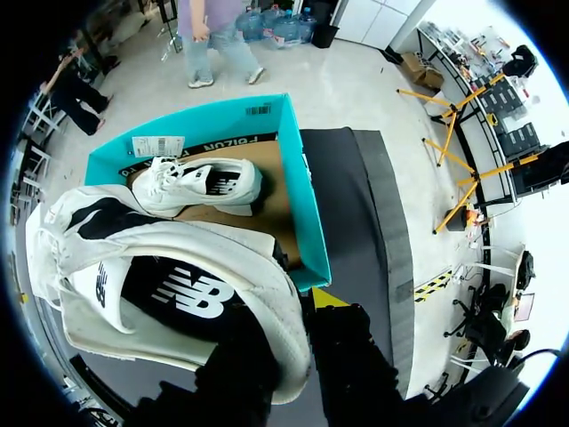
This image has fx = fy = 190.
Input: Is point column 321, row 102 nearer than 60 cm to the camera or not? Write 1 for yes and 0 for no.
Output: 0
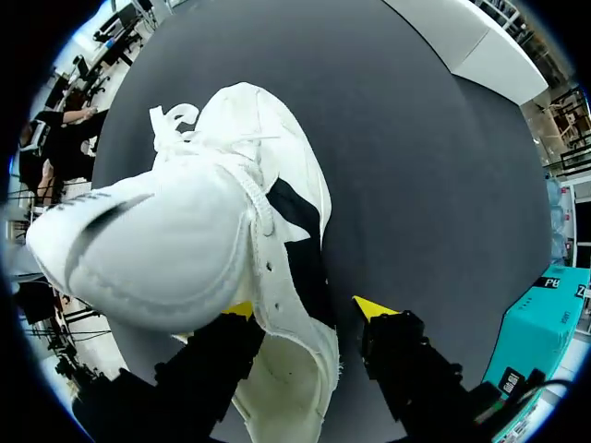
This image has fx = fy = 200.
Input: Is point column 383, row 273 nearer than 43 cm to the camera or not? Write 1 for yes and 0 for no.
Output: 1
